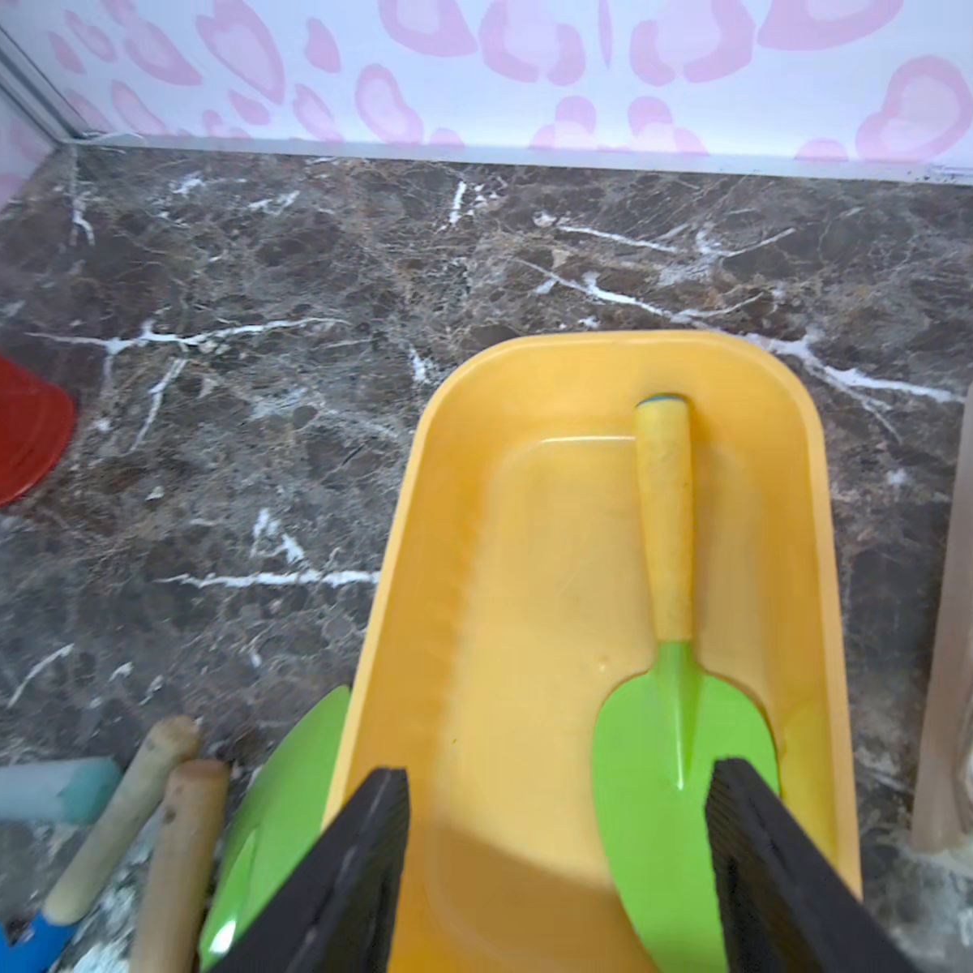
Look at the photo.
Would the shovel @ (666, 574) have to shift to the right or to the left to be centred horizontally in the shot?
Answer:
left
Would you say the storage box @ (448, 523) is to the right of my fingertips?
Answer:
No.
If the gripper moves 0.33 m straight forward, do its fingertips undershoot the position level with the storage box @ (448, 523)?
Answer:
No.
